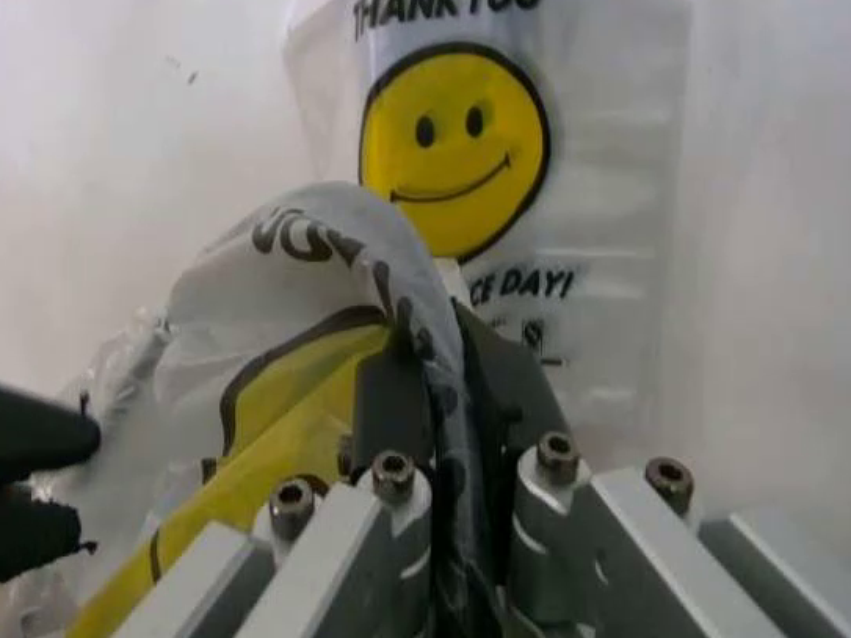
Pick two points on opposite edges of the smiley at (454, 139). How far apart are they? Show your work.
Physical span ≈ 13.2 cm
Edges: (386, 72), (524, 207)
Span in pixels = √((524 − 386)² + (207 − 72)²) = 193 px
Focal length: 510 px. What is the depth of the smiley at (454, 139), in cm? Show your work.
Depth = focal length × physical span ÷ span in pixels = 510 × 13.2 ÷ 193 = 34.9 cm
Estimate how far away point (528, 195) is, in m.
0.381
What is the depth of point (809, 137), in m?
0.328
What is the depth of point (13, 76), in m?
0.494
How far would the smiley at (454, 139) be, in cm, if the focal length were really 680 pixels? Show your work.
Depth = focal length × physical span ÷ span in pixels = 680 × 13.2 ÷ 193 = 46.5 cm
